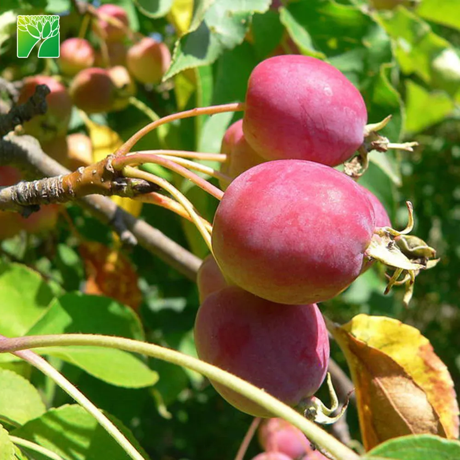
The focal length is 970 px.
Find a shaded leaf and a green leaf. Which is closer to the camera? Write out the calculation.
Shaded leaf: at (394, 382), depth ≈ 16.9 cm
Green leaf: at (96, 323), depth ≈ 20.6 cm
Compare the depths: 16.9 < 20.6
Answer: shaded leaf
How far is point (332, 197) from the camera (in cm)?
13.7
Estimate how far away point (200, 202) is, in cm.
22.1
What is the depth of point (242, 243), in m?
0.136
